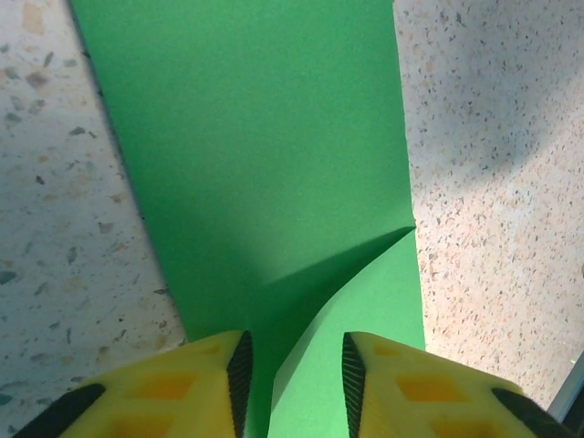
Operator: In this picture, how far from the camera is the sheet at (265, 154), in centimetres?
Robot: The sheet at (265, 154) sits about 10.2cm away.
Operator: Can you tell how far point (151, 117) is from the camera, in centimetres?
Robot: Its depth is about 8.4cm.
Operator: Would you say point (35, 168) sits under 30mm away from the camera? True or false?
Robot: False.
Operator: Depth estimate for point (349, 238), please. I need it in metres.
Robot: Roughly 0.125m from the viewpoint.
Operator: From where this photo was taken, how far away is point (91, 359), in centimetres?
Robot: About 8.4cm from the camera.
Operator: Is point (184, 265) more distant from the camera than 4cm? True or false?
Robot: True.
